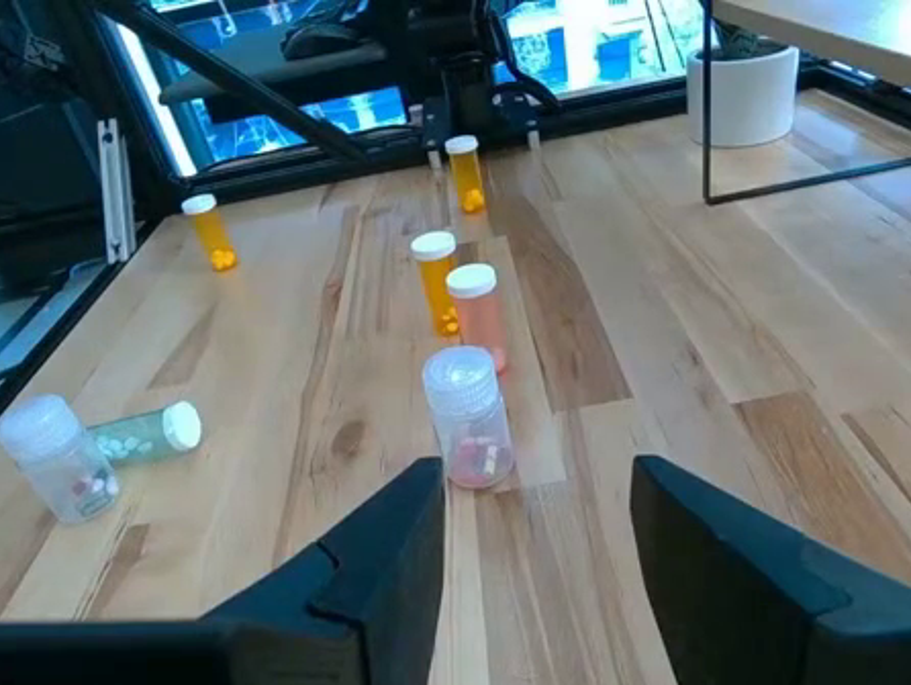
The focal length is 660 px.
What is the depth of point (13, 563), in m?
0.320
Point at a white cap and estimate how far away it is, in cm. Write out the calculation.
Position in the image: (39, 426)
Endpoints: (25, 401), (52, 455)
Size in pixels = √((52 − 25)² + (455 − 401)²) = 60 px
Real size ≈ 3.0 cm
Depth = focal length × real size ÷ size in pixels = 660 × 3.0 ÷ 60 = 33.0 cm
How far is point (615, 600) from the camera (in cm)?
25.0
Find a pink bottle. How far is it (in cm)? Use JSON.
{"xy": [470, 283], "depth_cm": 34.5}
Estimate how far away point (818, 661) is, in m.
0.057
